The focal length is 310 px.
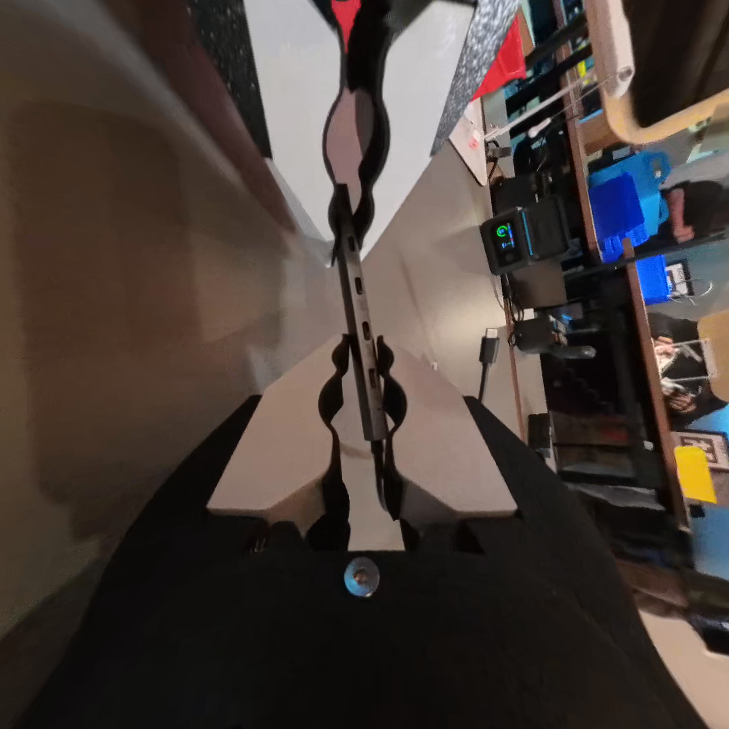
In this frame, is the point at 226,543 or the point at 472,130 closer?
the point at 226,543

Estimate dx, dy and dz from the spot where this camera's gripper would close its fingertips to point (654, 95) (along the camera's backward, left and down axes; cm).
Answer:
(-17.7, -31.3, -27.8)

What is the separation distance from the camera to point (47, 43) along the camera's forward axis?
106 mm

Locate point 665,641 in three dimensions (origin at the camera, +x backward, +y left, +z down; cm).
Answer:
(-273.5, -269.4, 248.0)

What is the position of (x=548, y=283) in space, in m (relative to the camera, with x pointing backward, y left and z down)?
(-0.517, -0.311, -0.137)

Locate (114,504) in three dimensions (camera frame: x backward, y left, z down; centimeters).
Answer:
(-10.2, 8.4, 4.7)

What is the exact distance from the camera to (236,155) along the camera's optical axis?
15.5cm

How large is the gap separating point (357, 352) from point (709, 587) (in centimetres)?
368.3

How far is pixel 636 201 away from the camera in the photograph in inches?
55.15

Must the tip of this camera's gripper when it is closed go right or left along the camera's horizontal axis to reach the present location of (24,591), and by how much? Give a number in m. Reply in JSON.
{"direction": "left", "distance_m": 0.095}

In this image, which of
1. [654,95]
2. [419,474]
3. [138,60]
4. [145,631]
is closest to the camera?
[145,631]

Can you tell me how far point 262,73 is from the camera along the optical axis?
8.9 cm

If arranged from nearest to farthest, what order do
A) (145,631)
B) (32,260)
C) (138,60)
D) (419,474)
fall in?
(145,631) → (419,474) → (32,260) → (138,60)

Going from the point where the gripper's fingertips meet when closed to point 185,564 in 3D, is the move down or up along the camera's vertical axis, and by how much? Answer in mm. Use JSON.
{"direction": "down", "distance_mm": 50}

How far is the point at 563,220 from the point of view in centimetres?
40.3

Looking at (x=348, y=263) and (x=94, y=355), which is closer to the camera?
(x=94, y=355)

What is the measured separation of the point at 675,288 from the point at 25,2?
110.27 inches

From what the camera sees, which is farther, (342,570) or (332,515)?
(332,515)

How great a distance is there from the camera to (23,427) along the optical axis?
0.090 meters

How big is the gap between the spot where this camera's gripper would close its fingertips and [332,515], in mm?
98

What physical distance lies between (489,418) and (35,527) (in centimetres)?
13.5

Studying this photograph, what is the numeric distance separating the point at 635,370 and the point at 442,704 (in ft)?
5.787

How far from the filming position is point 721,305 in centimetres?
243.1

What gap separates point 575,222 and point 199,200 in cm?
187.3

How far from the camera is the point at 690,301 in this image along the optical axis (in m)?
2.195

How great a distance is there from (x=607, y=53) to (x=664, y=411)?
4.628 ft

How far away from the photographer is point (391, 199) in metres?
0.131
